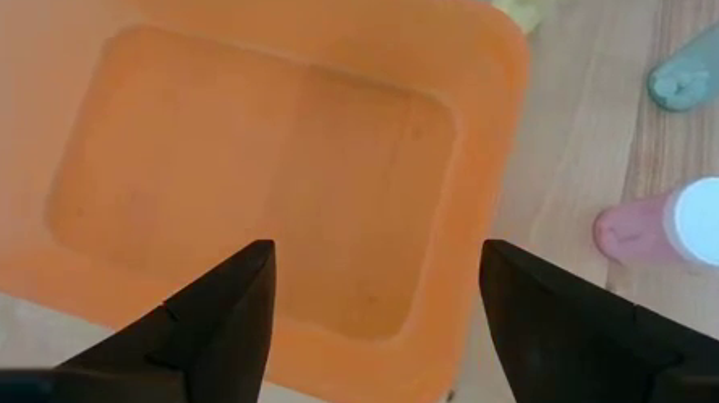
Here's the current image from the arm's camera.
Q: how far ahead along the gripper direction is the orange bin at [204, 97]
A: 0.14 meters
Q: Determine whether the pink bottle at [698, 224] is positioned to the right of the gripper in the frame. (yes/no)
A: Yes
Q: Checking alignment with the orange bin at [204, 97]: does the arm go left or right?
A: Left
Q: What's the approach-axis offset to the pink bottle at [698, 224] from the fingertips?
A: 0.04 meters
